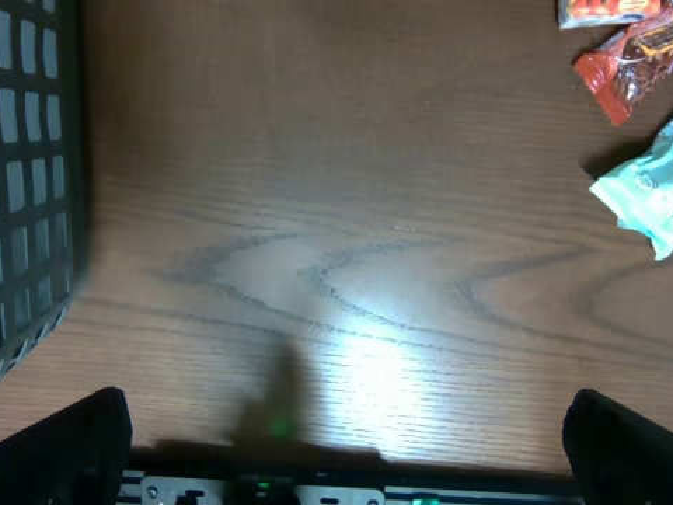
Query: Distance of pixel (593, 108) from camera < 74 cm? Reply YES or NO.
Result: YES.
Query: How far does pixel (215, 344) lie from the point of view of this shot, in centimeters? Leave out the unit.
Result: 37.1
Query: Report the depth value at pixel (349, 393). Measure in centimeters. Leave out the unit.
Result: 37.7
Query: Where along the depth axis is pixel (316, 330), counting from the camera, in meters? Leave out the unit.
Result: 0.364
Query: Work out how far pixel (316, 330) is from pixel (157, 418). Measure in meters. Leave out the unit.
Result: 0.161
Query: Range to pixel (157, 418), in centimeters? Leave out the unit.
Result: 39.1
